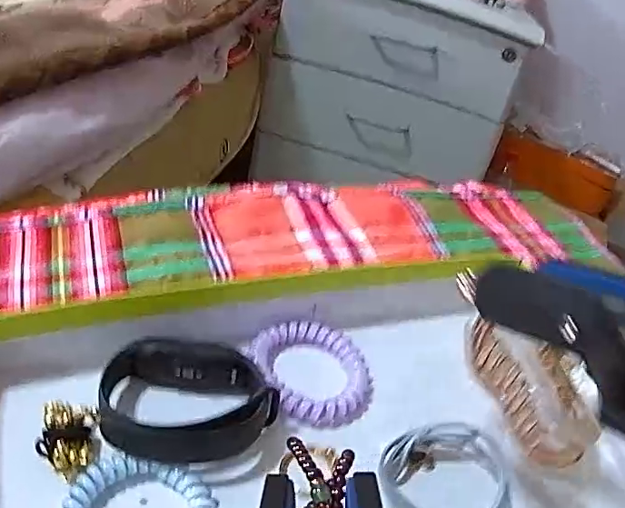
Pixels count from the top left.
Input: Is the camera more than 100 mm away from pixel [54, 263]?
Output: yes
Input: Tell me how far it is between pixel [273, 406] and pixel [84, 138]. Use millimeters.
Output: 409 mm
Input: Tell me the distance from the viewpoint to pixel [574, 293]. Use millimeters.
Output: 128 mm
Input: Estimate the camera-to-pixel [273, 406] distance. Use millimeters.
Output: 200 mm
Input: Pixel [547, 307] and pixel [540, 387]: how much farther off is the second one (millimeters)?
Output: 75 mm
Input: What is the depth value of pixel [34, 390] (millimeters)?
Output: 197 mm
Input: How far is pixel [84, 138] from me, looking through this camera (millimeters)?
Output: 508 mm
